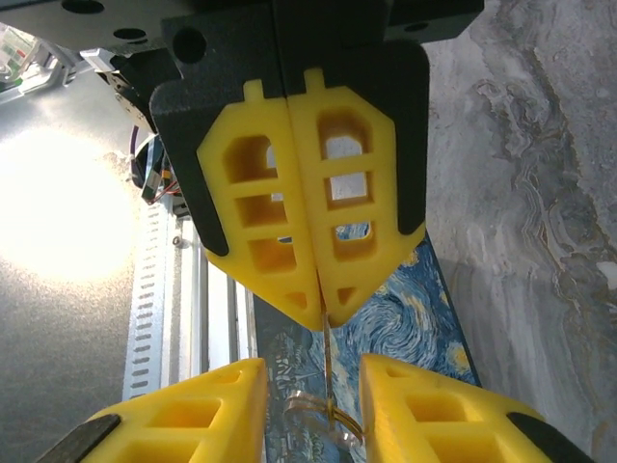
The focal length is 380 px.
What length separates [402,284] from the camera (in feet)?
0.795

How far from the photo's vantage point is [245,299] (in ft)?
1.164

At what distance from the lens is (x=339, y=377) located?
0.745 ft

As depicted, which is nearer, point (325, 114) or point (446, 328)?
point (325, 114)

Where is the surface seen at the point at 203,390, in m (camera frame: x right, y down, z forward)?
(-0.021, 0.031, 0.073)

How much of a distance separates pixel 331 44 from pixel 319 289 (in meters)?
0.055

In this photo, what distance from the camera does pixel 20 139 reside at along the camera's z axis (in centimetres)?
59.7

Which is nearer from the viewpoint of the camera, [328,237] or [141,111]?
[328,237]

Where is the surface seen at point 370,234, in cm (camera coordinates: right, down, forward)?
(1.5, 0.1, 9.1)

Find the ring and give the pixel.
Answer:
(310,410)

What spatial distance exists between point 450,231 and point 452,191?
4.1cm

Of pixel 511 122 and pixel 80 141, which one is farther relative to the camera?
pixel 80 141

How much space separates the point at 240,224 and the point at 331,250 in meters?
0.022

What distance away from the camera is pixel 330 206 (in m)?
0.084

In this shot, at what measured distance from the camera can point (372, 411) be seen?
0.077m

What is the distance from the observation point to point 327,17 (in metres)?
0.063

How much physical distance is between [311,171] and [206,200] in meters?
0.024

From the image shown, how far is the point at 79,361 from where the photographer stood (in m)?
0.376
